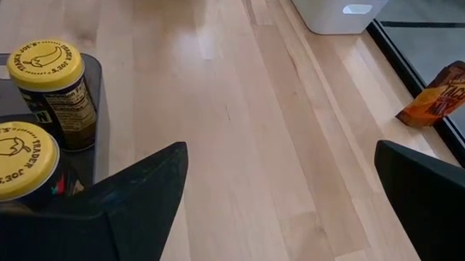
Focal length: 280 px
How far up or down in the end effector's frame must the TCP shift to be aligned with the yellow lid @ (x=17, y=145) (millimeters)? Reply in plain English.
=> The TCP, moving up or down in the gripper's own frame to center on the yellow lid @ (x=17, y=145), needs to go 26 millimeters down.
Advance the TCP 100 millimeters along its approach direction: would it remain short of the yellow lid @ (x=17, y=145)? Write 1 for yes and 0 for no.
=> 0
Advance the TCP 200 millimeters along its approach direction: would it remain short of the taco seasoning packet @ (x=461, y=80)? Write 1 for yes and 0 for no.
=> 1
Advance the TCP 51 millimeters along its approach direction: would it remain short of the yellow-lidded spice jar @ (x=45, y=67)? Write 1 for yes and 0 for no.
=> 1
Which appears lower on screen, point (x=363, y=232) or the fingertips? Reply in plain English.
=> In the photo, point (x=363, y=232) appears lower than the fingertips.
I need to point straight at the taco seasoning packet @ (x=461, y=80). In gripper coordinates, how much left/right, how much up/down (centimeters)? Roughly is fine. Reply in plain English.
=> The in-plane displacement from the gripper axis to the taco seasoning packet @ (x=461, y=80) amounts to 25 centimeters right and 3 centimeters down.
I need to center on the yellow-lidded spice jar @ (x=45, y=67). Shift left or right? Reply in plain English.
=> Relative to the gripper, the yellow-lidded spice jar @ (x=45, y=67) is on the left.
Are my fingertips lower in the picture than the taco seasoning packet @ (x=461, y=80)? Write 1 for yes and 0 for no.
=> 1.
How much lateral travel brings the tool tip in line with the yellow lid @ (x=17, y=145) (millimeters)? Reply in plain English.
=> Laterally, the yellow lid @ (x=17, y=145) lies away from the gripper tips by 156 millimeters left.
